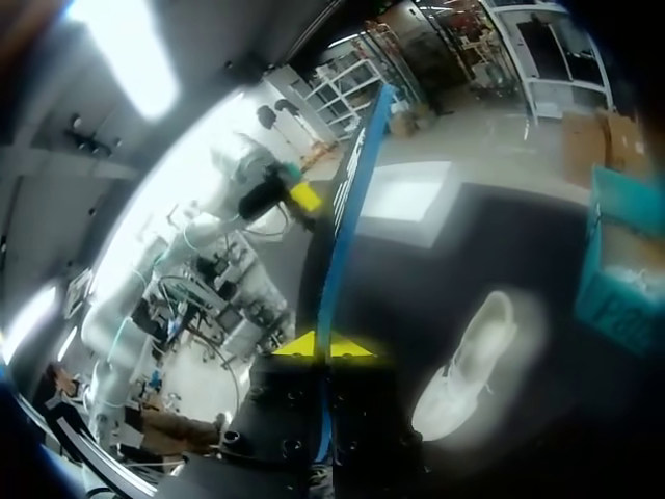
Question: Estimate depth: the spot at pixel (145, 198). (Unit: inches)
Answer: approx. 118.9 inches

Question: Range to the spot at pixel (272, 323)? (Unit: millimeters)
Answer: approx. 1951 millimeters

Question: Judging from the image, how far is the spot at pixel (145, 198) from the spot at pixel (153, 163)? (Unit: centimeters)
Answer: approx. 66.5 centimeters

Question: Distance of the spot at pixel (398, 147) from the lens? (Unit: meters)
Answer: approx. 2.926 meters

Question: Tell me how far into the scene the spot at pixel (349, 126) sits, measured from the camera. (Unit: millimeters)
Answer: approx. 3618 millimeters

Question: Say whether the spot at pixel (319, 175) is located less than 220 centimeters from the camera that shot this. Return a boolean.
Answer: false

